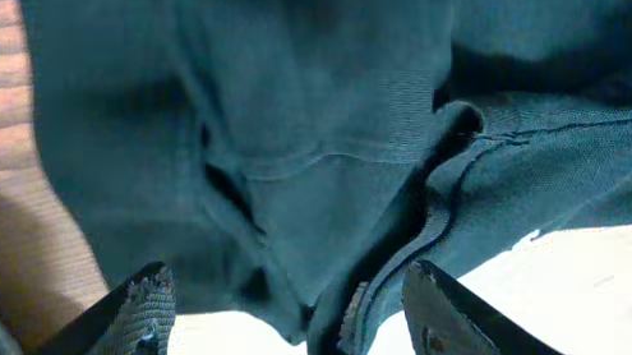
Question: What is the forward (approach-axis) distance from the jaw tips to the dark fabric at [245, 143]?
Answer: Something like 8.1cm.

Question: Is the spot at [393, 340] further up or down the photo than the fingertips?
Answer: In the photo, the spot at [393, 340] appears further down.

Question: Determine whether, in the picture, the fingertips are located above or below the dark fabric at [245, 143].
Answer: The fingertips appear below the dark fabric at [245, 143] in the picture.

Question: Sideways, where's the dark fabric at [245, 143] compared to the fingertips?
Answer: That's 1.8cm to the left.

